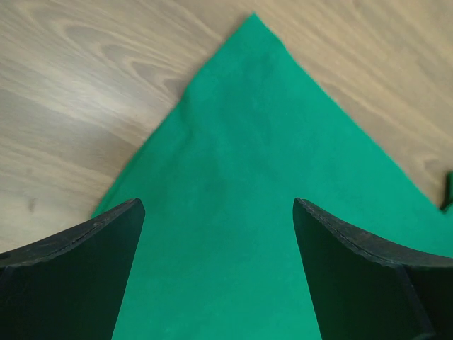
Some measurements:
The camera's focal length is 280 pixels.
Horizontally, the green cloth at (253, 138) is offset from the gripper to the right.
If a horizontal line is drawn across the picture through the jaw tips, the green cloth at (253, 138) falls above it.
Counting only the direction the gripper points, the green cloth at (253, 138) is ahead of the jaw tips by 10.9 cm.
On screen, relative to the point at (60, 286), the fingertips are higher.
